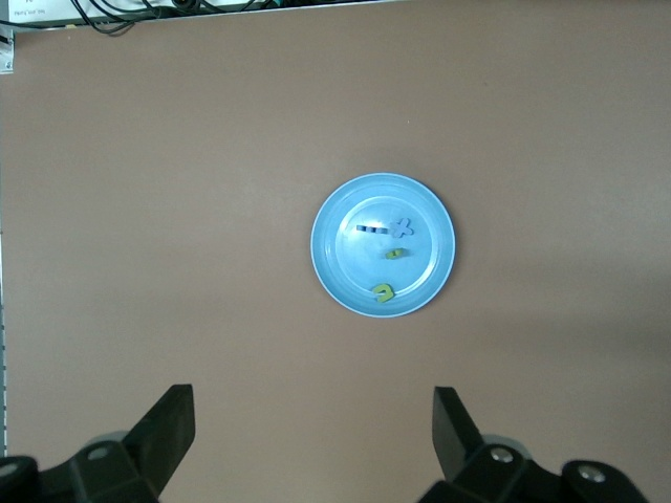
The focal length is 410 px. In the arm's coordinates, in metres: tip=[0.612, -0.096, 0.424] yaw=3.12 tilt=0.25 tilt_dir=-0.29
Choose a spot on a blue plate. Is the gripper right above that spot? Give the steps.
Blue plate: pixel (384, 245)
Where the gripper would land: (403, 292)
Offset right in the picture: about -0.026 m
Offset up in the picture: about 0.066 m
Picture right, in the arm's axes = (cos(yaw), sin(yaw)) = (cos(3.12), sin(3.12)) = (-1.000, 0.022)
Picture up, in the arm's axes = (-sin(yaw), cos(yaw)) = (-0.022, -1.000)
Move = offset right * picture right + offset up * picture up = -0.026 * (-1.000, 0.022) + 0.066 * (-0.022, -1.000) = (0.025, -0.067) m
Target = tip + move = (0.612, -0.096) + (0.025, -0.067) = (0.637, -0.163) m
Length of the move = sqrt(0.025^2 + (-0.067)^2) = 0.072 m
Lined up (within 0.02 m)? 0.072 >= 0.02, so no
